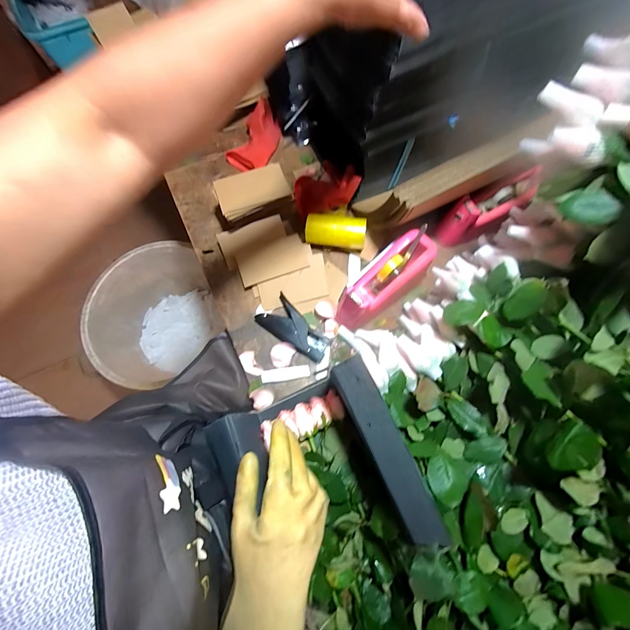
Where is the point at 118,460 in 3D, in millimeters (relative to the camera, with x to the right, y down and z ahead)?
(-153, 113, 229)

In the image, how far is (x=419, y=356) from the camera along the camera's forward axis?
0.438 m

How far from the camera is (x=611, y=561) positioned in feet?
1.159

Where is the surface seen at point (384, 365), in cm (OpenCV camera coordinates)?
(10.7, 7.8, 45.6)

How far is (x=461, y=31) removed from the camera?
0.385m

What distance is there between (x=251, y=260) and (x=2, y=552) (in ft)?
1.643

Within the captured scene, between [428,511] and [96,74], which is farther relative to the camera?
[428,511]

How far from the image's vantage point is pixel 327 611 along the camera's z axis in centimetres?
43.5

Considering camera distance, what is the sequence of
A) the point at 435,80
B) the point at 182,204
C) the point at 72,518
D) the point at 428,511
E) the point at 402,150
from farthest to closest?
the point at 182,204, the point at 402,150, the point at 435,80, the point at 428,511, the point at 72,518

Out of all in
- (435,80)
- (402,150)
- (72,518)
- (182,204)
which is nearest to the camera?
(72,518)

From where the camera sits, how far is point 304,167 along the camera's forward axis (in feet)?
2.254

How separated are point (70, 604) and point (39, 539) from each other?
0.042 m

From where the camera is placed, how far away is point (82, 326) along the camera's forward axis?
1031mm

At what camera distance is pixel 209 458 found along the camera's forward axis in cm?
43.9

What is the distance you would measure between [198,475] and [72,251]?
4.861ft

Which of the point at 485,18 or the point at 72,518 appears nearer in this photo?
the point at 72,518

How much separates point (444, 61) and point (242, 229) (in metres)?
0.428

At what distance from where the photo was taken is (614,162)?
305 millimetres

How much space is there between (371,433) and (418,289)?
34.4 cm

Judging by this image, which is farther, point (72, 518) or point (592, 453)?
point (592, 453)

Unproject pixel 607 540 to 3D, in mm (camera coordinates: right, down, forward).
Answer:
(353, 273, 354)

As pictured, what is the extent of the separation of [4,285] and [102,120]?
13.9 cm

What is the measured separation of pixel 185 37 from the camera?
0.222 m
